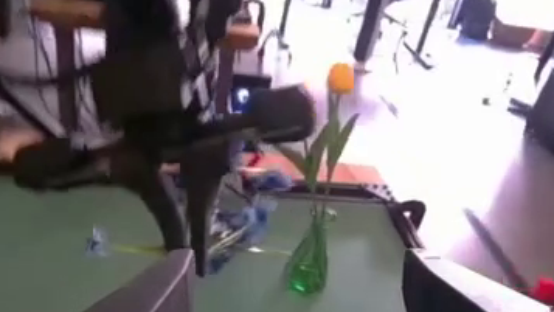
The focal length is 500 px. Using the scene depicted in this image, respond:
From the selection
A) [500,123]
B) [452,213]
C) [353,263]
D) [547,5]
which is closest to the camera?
[353,263]

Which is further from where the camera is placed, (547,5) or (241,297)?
(547,5)

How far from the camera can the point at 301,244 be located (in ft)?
2.33

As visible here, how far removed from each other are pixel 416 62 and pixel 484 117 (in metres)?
0.75

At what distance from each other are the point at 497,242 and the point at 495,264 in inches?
6.76

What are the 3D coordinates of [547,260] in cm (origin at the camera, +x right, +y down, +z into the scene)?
(126.8, 49.0, 235.1)

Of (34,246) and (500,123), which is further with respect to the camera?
(500,123)

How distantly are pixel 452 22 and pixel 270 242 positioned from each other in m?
4.05

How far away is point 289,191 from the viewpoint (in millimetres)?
859

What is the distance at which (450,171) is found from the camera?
2840mm

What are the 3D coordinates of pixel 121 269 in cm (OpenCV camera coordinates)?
(-20.0, 14.6, 63.5)

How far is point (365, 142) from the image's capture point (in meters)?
2.87

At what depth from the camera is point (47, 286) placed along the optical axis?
586 mm

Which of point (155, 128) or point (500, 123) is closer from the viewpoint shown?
point (155, 128)

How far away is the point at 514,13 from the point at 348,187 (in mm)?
4041

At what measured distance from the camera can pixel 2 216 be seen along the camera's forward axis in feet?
2.15

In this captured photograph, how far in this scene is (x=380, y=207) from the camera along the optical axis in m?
0.90

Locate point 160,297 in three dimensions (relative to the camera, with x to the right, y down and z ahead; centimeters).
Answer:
(-1.8, 2.2, 7.8)

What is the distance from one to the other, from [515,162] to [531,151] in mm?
276

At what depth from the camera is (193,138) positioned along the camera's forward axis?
28.5 cm

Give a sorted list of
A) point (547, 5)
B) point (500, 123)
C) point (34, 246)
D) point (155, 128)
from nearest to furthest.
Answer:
point (155, 128) < point (34, 246) < point (500, 123) < point (547, 5)

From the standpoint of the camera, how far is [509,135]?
345.5 cm

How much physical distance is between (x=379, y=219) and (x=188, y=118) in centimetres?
64.0
